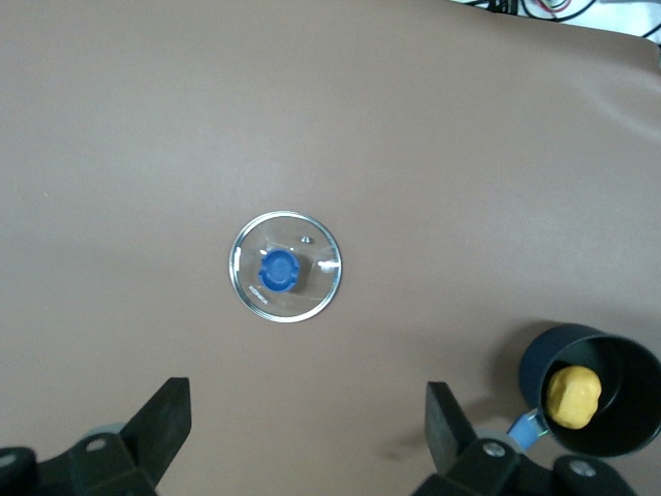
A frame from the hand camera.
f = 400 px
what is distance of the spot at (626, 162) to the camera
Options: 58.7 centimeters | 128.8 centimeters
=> 58.7 centimeters
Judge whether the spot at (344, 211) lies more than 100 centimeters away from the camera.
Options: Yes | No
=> No
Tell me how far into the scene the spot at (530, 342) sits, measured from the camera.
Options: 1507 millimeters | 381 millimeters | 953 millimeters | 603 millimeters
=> 603 millimeters
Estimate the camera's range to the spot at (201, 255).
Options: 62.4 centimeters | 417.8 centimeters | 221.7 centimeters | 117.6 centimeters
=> 62.4 centimeters
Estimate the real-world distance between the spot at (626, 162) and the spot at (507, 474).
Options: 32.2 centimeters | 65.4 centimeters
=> 65.4 centimeters
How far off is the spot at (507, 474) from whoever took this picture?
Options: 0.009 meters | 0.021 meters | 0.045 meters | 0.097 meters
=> 0.097 meters
